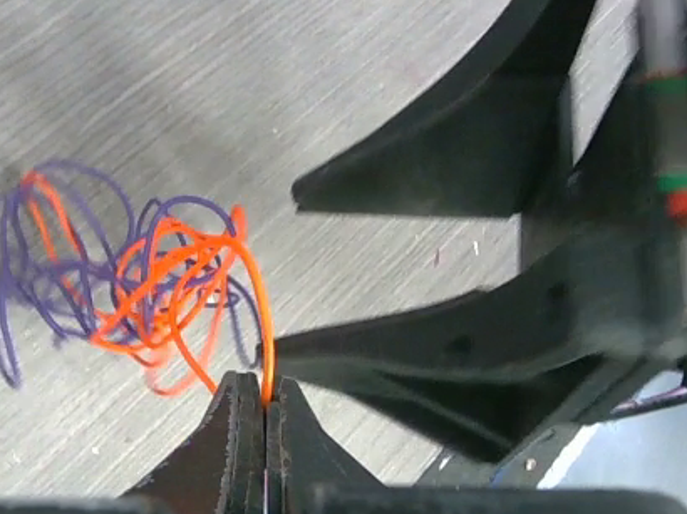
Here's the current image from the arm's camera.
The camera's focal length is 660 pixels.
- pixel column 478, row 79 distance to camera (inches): 7.2
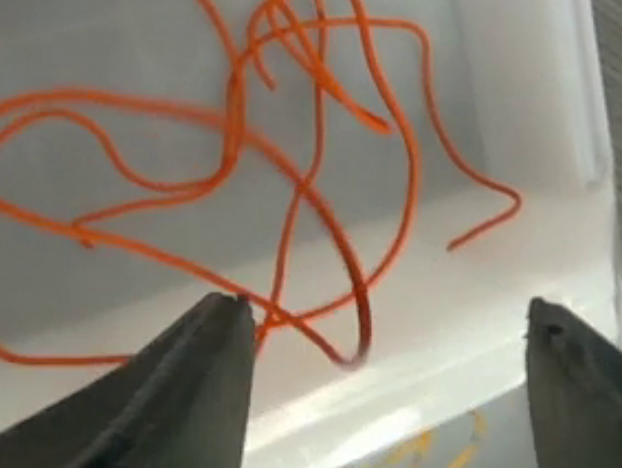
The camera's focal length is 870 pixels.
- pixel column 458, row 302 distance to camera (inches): 9.3
